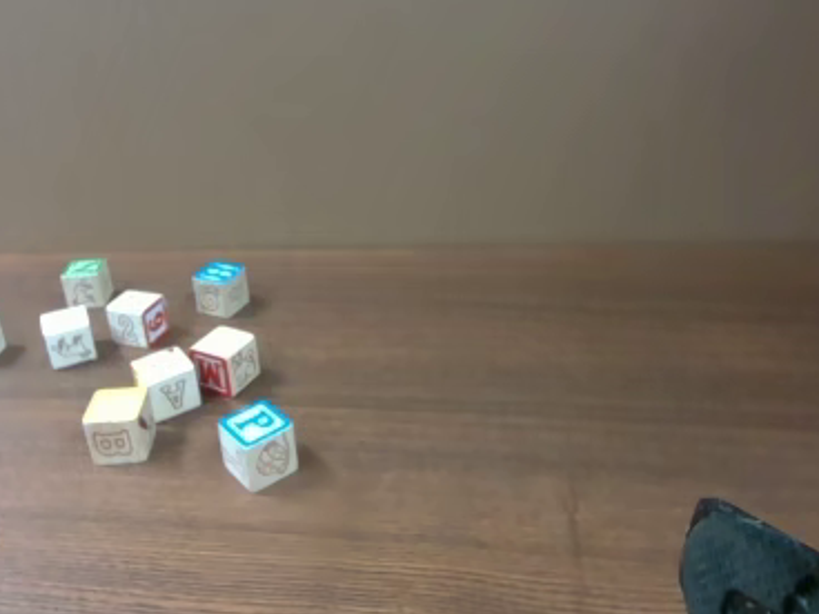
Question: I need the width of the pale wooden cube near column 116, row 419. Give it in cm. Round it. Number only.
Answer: 4

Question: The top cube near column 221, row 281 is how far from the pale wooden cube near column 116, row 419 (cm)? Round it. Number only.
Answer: 16

